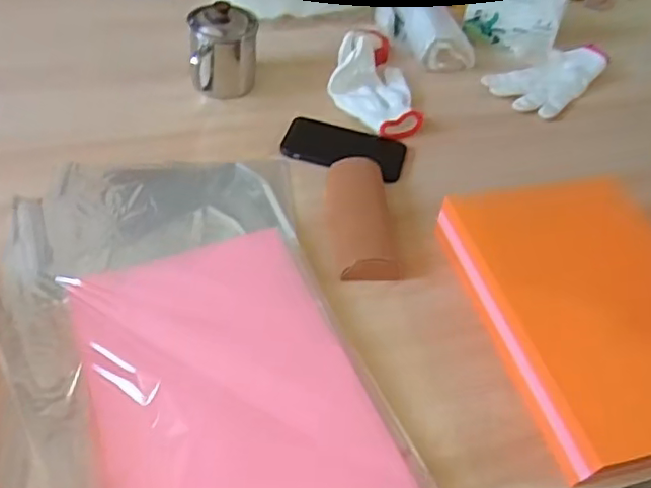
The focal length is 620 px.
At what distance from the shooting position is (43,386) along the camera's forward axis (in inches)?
19.90

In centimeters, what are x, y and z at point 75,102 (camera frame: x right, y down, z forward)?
(-35.3, -19.9, 86.0)

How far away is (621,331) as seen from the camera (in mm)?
607

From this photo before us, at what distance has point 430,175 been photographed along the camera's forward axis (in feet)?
2.600

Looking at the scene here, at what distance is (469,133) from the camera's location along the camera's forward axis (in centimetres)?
86.0

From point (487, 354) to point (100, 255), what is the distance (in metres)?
0.398

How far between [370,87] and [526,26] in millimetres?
325

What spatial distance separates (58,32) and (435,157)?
0.620 m

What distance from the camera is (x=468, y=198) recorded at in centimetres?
67.7

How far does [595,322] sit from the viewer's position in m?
0.622

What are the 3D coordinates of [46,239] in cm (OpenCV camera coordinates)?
(-28.6, -0.5, 62.3)

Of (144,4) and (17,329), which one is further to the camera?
(144,4)

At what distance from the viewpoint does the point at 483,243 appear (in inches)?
26.46

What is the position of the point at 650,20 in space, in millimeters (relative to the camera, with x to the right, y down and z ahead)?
(597, -410, 1157)

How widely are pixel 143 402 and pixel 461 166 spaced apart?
0.510m

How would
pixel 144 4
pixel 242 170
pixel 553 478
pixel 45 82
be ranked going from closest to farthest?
pixel 553 478 < pixel 242 170 < pixel 45 82 < pixel 144 4

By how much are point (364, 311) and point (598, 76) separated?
68.5cm

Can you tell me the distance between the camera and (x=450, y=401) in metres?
0.566

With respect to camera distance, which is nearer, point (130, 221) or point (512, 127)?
point (130, 221)

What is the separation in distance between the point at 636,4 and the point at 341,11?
61.3 cm

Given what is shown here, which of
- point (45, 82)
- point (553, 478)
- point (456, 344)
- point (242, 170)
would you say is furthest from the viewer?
point (45, 82)

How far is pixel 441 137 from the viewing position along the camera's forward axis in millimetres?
849

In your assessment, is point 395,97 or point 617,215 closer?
point 617,215
